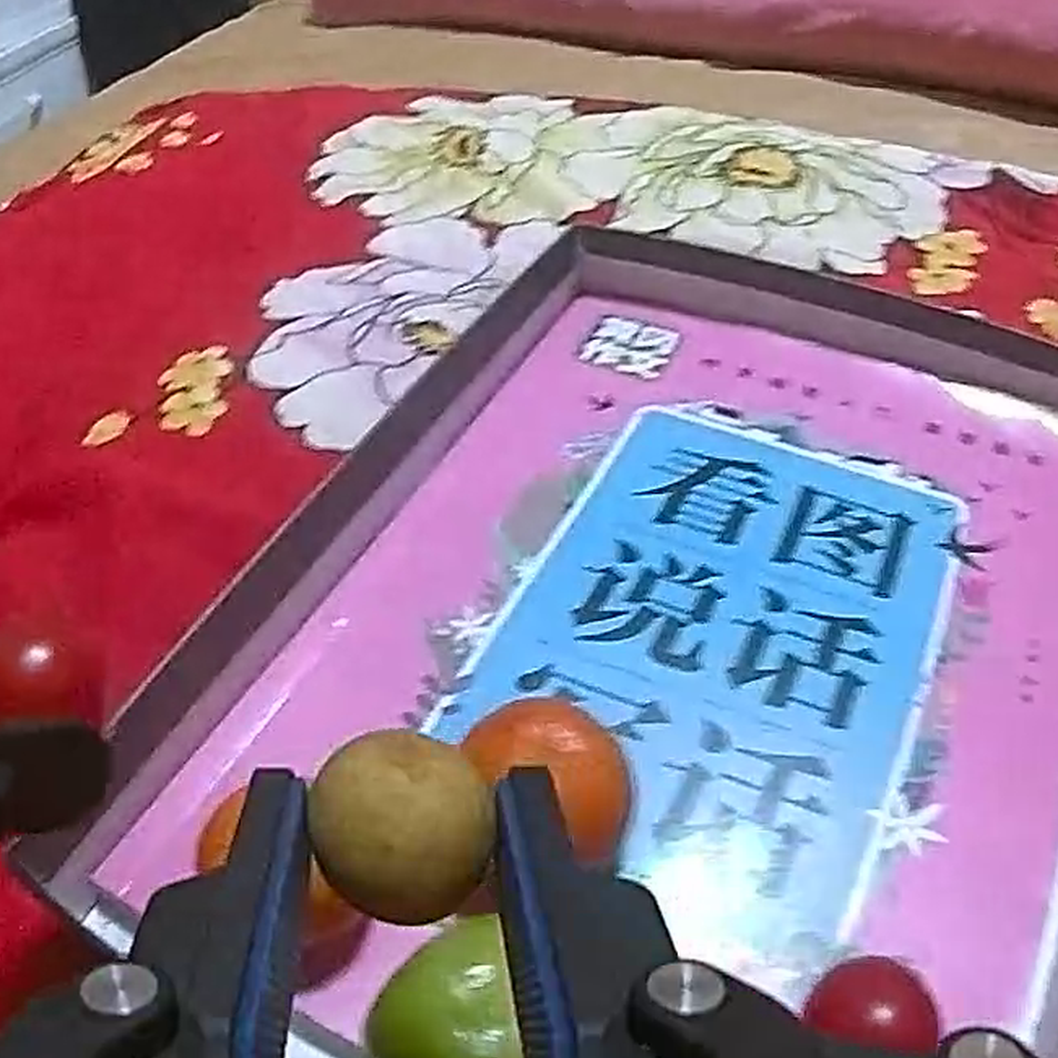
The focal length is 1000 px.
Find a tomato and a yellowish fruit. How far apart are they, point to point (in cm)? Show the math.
Tomato: pixel (873, 1000), depth ≈ 16.0 cm
Yellowish fruit: pixel (403, 824), depth ≈ 11.2 cm
Offset in the image plane ≈ 10.4 cm
Depth offset = 16.0 - 11.2 = 4.8 cm
Straight-line distance = √(offset in the image plane² + depth offset²) = √(10.4² + 4.8²) = 11.5 cm
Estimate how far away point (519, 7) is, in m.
0.672
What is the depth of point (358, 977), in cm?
20.5
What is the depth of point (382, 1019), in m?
0.167
